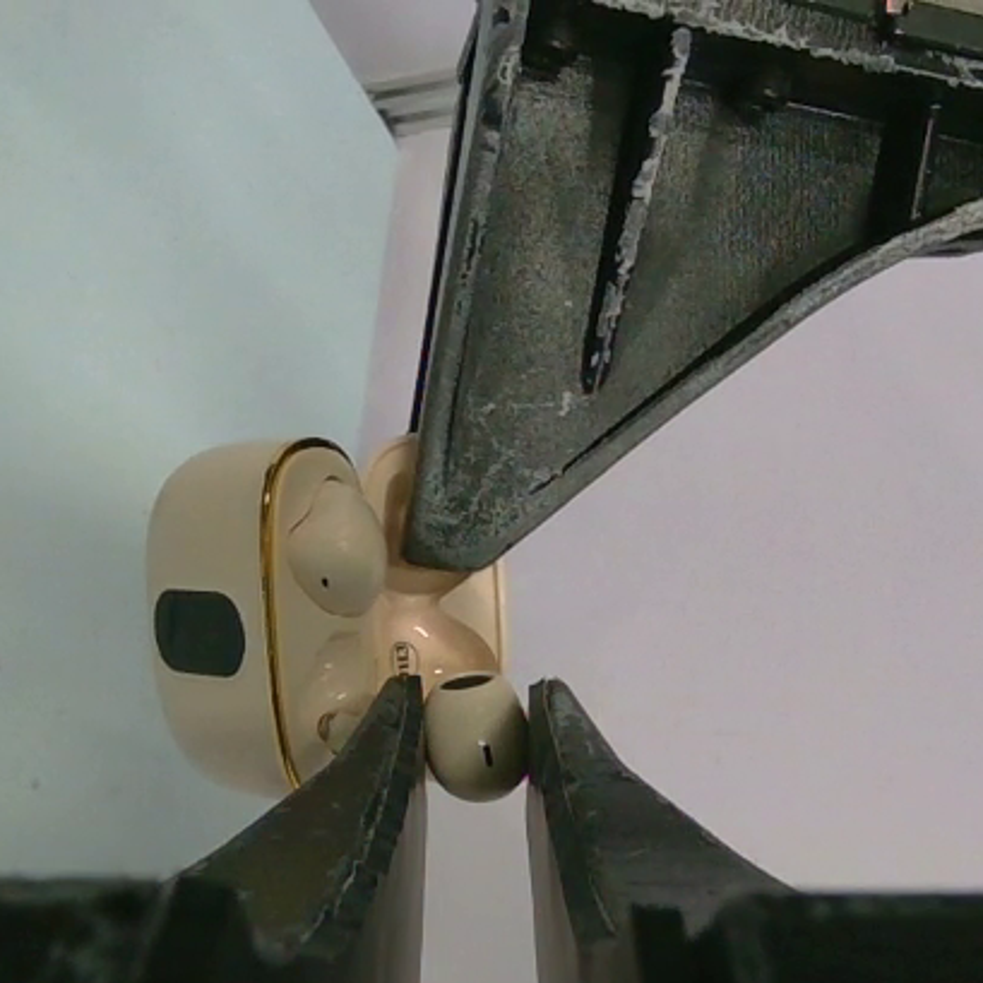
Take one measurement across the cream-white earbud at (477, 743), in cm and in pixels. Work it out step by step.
True size: about 1.8 cm
Endpoints: (477, 674), (477, 801)
Apparent size = 801 - 674 = 127 px
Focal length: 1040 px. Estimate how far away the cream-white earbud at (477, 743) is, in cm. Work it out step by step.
Distance = focal length * true size / apparent size = 1040 * 1.8 / 127 = 14.7 cm
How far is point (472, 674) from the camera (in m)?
0.148
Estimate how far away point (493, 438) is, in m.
0.151
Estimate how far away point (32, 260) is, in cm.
44.8
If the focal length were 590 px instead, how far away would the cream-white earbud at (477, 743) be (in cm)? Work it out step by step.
Distance = focal length * true size / apparent size = 590 * 1.8 / 127 = 8.4 cm
